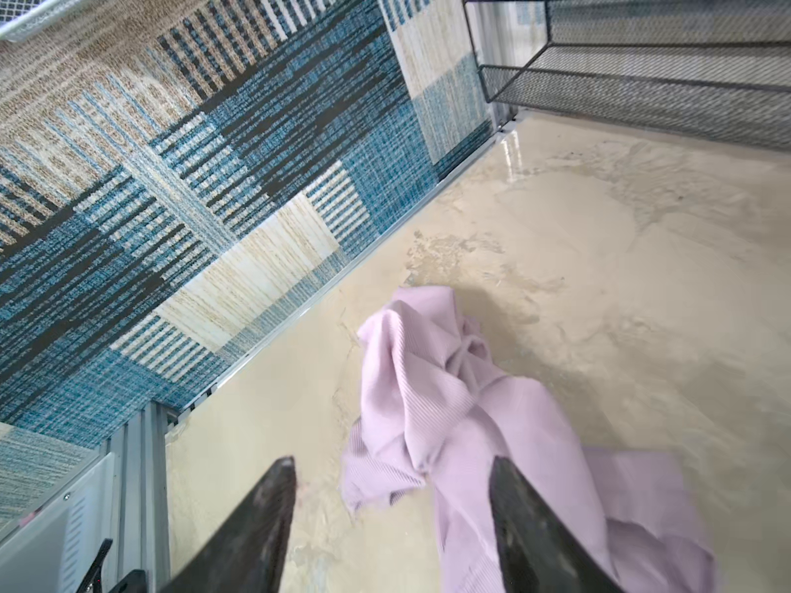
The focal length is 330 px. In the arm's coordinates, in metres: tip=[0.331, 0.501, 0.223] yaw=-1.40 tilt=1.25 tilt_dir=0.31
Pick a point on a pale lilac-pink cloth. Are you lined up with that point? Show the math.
Pale lilac-pink cloth: pixel (435, 401)
Going straight down, the gripper lands at: (505, 565)
Offset right in the picture ≈ -0.009 m
Offset up in the picture ≈ 0.069 m
Picture right, in the arm's axes = (cos(yaw), sin(yaw)) = (cos(-1.40), sin(-1.40)) = (0.170, -0.985)
Picture up, in the arm's axes = (-sin(yaw), cos(yaw)) = (0.985, 0.170)
Move = offset right · picture right + offset up · picture up = -0.009 · (0.170, -0.985) + 0.069 · (0.985, 0.170) = (0.066, 0.021) m
New position = tip + move = (0.331, 0.501) + (0.066, 0.021) = (0.397, 0.522) m
Distance to move = √(0.066² + 0.021²) = 0.069 m
Lined up (within 0.02 m)? 0.069 ≥ 0.02, so no
